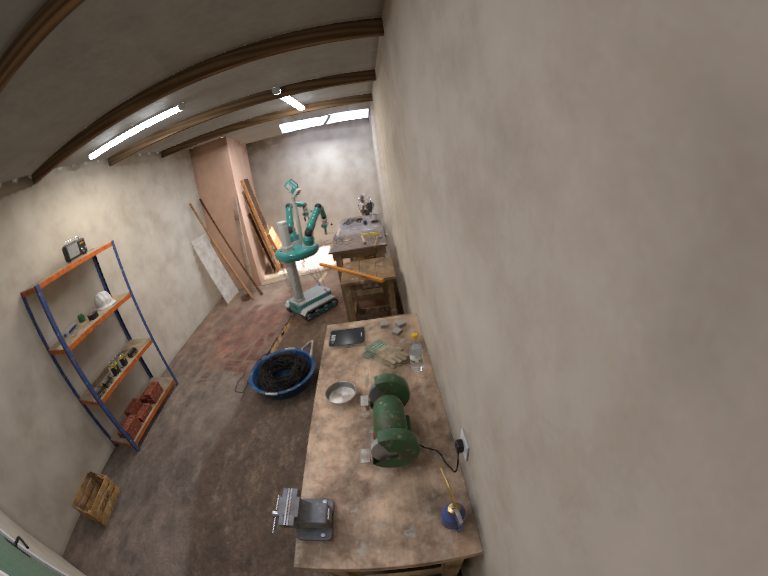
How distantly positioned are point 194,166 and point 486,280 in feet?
16.904

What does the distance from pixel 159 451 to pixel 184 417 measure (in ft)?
1.484

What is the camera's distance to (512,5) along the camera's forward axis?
209mm

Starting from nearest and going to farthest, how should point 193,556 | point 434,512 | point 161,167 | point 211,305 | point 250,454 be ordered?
point 434,512 → point 193,556 → point 250,454 → point 161,167 → point 211,305

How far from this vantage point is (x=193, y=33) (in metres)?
0.797

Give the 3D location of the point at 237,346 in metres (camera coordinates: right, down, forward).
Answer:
(-1.772, 0.708, 3.307)

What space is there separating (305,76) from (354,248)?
69.66 inches

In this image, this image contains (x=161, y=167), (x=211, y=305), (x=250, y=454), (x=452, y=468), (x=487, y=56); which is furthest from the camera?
(x=211, y=305)

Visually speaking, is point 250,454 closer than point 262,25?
No

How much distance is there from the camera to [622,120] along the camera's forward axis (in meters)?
0.145

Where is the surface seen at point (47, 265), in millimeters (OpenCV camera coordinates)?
(-2888, -193, 1405)

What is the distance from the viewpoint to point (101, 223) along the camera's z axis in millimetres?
2117

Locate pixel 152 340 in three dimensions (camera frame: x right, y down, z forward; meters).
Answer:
(-2.374, 0.538, 2.424)

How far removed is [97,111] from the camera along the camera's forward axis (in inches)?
40.21

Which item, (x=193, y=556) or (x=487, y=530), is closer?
(x=487, y=530)

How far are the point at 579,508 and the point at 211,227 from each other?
5409 millimetres

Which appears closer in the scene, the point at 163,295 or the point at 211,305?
the point at 163,295

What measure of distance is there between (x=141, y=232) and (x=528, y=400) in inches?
160.17

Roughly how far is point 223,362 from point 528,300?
3.446m

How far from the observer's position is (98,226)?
6.803ft

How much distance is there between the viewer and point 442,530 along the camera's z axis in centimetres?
73.3

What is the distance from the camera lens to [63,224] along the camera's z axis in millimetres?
1589

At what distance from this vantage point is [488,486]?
2.004 feet
